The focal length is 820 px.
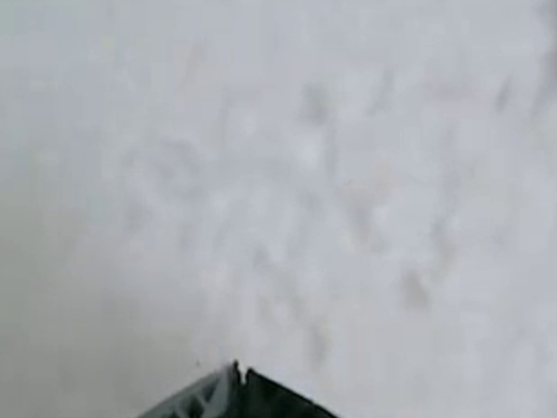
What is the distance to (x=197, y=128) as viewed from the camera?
20.5cm

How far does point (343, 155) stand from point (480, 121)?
0.033m

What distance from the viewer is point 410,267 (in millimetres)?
183

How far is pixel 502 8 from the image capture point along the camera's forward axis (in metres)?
0.203

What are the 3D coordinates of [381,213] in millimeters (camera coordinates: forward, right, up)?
(189, 24, -1)

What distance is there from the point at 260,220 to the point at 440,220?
0.042 m

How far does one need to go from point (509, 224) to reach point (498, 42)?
47mm

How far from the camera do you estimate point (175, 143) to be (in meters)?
0.205

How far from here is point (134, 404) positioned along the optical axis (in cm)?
18.1

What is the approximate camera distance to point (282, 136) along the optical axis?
201 mm

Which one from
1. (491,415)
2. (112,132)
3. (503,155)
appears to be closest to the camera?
(491,415)

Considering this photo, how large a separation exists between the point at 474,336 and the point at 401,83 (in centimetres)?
6.4

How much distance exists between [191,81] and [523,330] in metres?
0.101

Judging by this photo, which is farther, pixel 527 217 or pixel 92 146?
pixel 92 146

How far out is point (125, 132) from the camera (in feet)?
0.684

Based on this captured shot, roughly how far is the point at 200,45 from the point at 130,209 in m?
0.048

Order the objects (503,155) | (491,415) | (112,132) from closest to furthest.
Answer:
(491,415) → (503,155) → (112,132)

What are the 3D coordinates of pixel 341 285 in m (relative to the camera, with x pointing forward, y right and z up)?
(0.184, 0.014, -0.017)

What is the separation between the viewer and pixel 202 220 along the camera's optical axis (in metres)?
0.196

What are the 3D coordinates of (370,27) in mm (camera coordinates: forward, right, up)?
(208, 23, 46)

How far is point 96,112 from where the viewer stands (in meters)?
0.212

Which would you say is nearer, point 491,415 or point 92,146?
point 491,415
